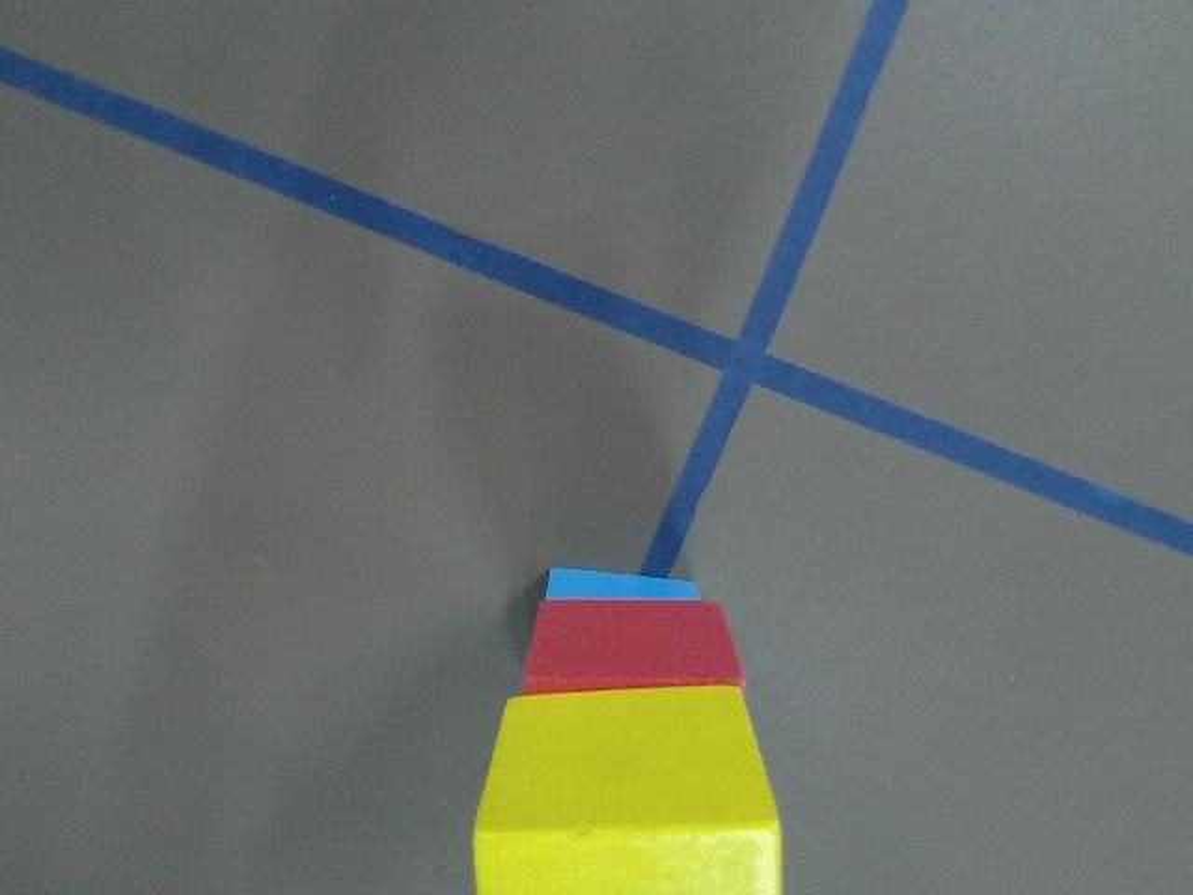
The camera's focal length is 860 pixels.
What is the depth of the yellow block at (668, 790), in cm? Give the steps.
Real span ≈ 5.1 cm
Edge pixels: (485, 790), (768, 790)
Apparent span = 768 - 485 = 283 px
Distance = focal length · real span / apparent span = 860 · 5.1 / 283 = 15.5 cm
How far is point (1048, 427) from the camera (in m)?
0.27
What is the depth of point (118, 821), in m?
0.30
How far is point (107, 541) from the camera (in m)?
0.28
